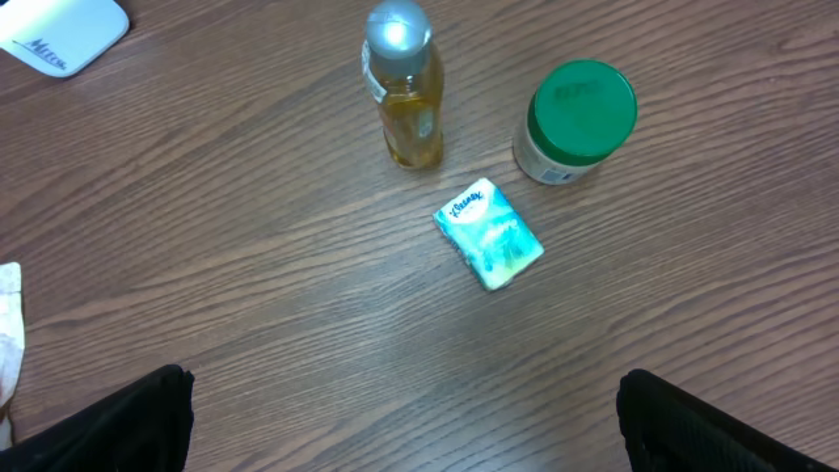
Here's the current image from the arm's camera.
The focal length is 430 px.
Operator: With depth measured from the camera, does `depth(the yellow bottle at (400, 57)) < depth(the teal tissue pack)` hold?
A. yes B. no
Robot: A
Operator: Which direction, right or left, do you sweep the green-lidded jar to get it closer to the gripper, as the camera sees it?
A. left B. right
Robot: A
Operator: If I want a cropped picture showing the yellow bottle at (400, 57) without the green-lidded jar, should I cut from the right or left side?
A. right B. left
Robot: A
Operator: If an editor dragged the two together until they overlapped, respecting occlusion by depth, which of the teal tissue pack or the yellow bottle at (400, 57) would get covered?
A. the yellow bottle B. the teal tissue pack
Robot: B
